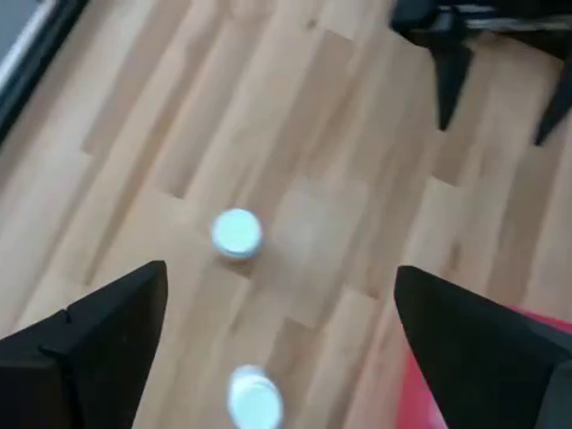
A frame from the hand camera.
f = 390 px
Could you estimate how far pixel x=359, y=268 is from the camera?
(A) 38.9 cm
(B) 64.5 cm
A
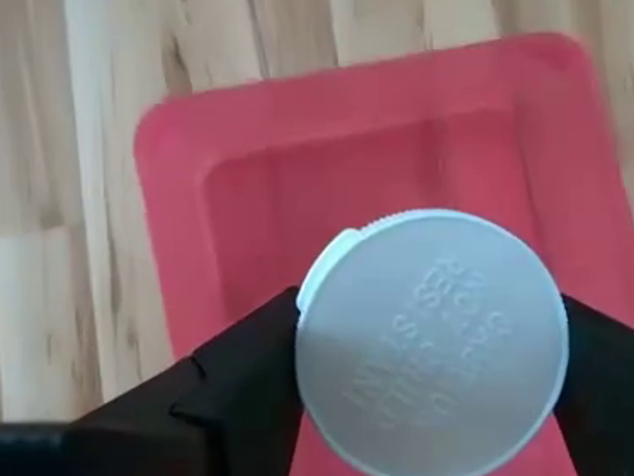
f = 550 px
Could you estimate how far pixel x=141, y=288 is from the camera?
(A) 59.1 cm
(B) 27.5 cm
B
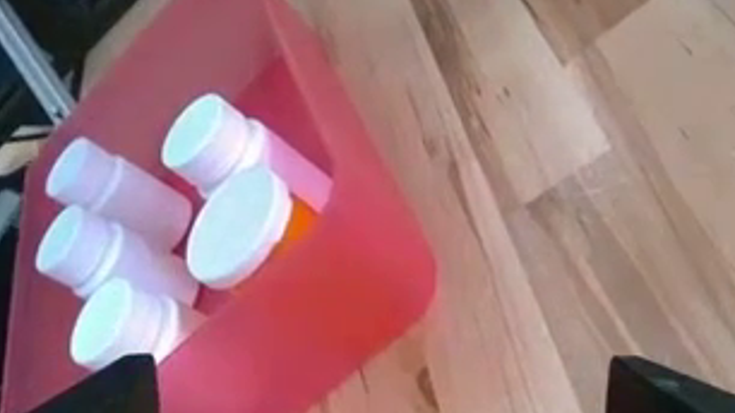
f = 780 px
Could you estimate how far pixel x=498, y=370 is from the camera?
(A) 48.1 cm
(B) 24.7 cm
B
